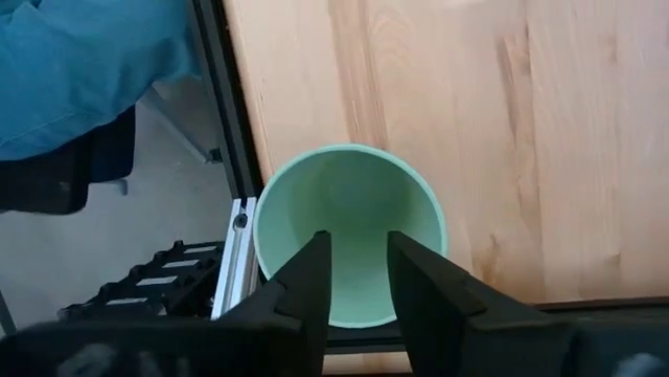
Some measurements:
The Euclidean distance from the gripper fingertips to the black frame rail at pixel (226,157) is 183 millimeters.
